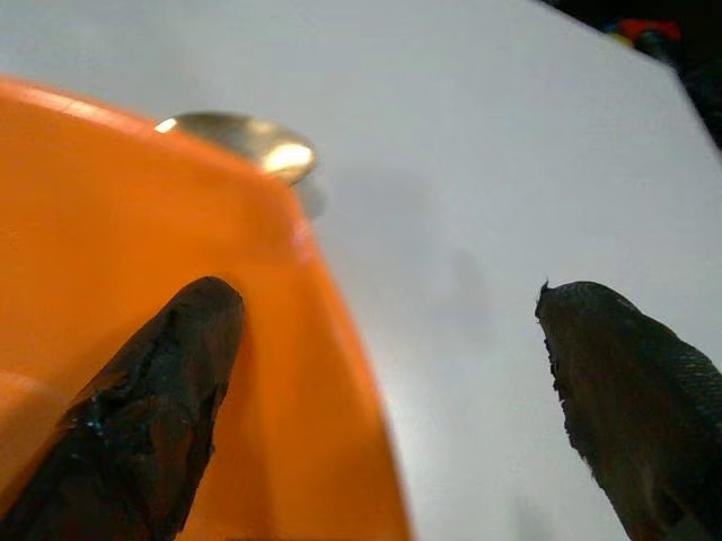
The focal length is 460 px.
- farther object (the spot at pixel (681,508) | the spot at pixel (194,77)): The spot at pixel (194,77).
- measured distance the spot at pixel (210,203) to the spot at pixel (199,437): 47 mm.
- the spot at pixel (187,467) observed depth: 70 mm.
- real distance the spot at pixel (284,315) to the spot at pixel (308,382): 15 mm.
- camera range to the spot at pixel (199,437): 73 mm.
